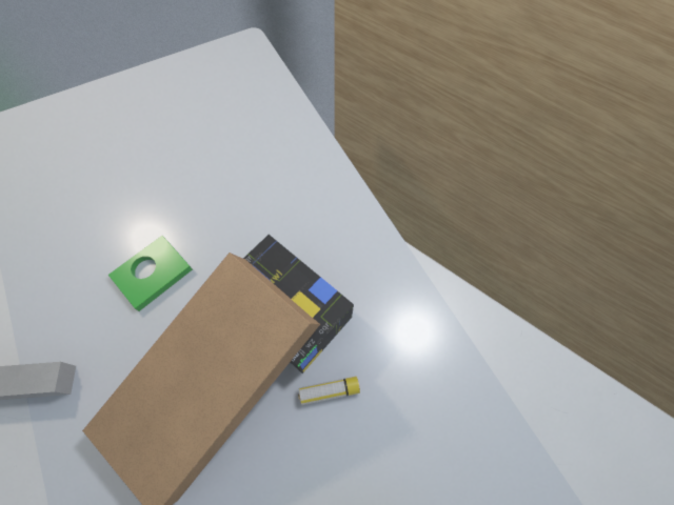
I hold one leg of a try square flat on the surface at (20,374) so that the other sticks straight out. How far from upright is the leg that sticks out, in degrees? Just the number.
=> 0
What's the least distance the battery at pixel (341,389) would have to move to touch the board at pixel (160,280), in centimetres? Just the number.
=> 15.4
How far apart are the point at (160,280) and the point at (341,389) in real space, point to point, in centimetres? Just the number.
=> 19.5
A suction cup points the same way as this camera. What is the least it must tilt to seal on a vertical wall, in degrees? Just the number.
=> 65
